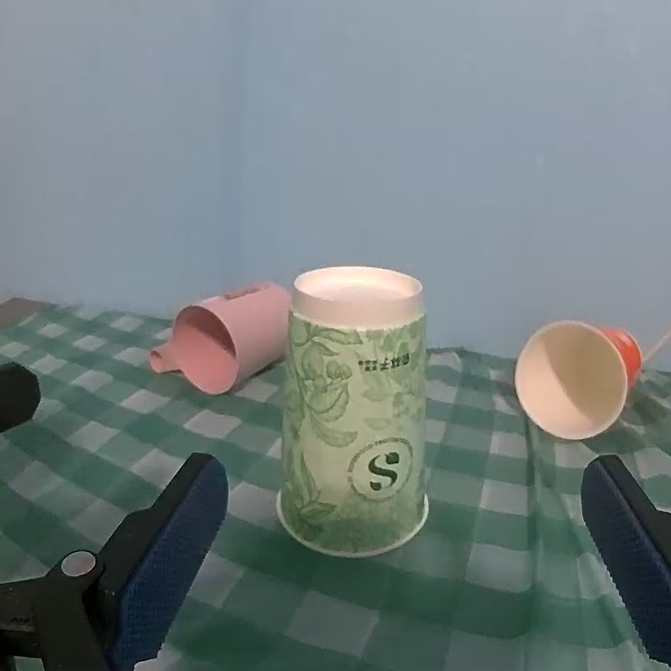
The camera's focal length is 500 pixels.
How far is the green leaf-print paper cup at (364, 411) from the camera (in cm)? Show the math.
True size ≈ 6.7 cm
Endpoints: (284, 411), (425, 411)
Size in pixels = 425 − 284 = 141 px
Distance = focal length × true size / size in pixels = 500 × 6.7 / 141 = 23.8 cm
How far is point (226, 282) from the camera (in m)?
0.502
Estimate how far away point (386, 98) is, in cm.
42.2
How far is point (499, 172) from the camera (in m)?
0.435
